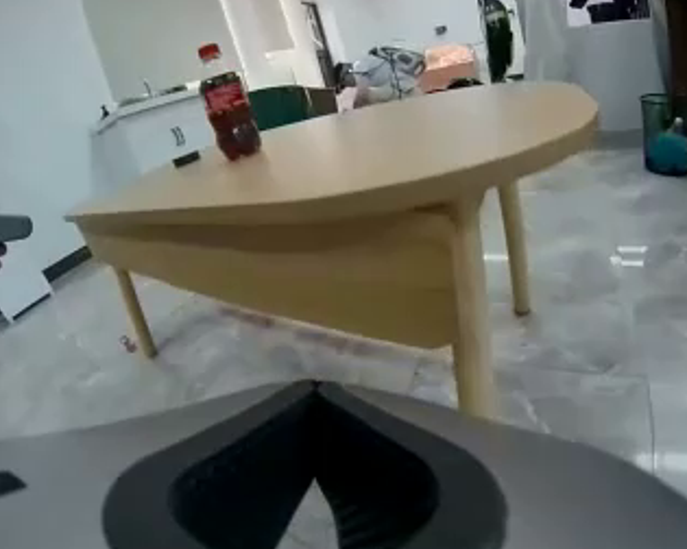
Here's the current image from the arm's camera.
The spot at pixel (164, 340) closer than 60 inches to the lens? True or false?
True
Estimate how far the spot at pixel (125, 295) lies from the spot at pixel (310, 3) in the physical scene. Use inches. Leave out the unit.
186.7
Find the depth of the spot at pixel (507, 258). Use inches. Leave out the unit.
32.5
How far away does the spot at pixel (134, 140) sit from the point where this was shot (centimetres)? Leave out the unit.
158.5
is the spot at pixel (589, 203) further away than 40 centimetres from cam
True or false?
True
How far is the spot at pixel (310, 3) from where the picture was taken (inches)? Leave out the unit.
142.0
